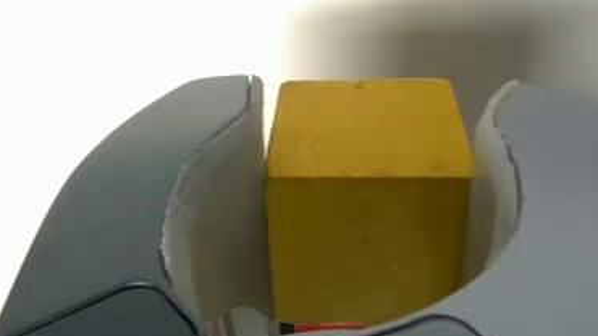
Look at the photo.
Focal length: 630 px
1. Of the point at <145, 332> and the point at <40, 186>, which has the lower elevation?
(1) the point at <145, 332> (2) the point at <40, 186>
(2)
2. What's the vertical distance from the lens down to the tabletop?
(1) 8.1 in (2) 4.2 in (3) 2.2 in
(1)
